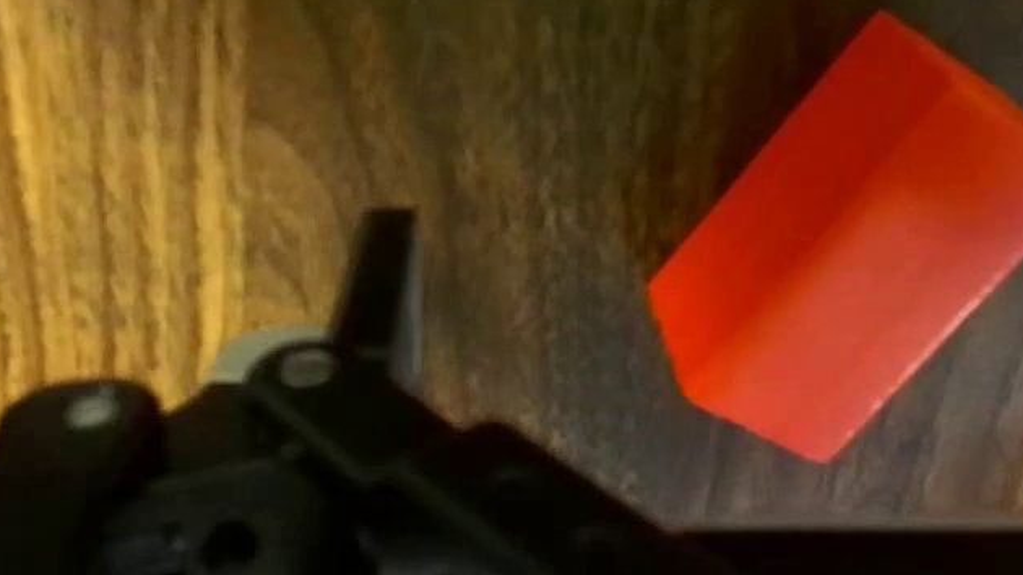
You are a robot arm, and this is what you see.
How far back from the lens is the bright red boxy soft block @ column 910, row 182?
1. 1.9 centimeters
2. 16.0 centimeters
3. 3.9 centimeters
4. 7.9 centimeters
2.
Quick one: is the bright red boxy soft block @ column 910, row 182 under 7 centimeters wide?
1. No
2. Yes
2.
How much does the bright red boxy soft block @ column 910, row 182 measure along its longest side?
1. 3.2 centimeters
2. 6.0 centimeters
2.
